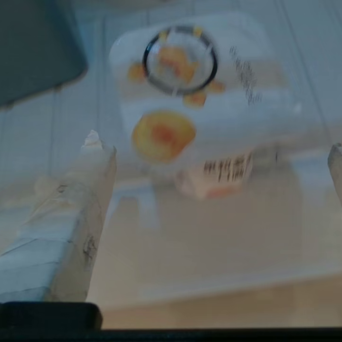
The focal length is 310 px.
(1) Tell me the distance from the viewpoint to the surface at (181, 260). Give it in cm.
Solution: About 15.3 cm.
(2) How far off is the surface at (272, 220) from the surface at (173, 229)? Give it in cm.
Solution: Approximately 5.1 cm.
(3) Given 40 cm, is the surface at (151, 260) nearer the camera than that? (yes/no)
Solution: yes
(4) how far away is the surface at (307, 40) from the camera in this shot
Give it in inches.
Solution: About 7.1 in from the camera.
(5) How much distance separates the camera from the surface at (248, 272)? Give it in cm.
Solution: It's roughly 15.4 cm from the lens.
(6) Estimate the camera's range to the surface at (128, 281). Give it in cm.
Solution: I'd estimate 15.8 cm.
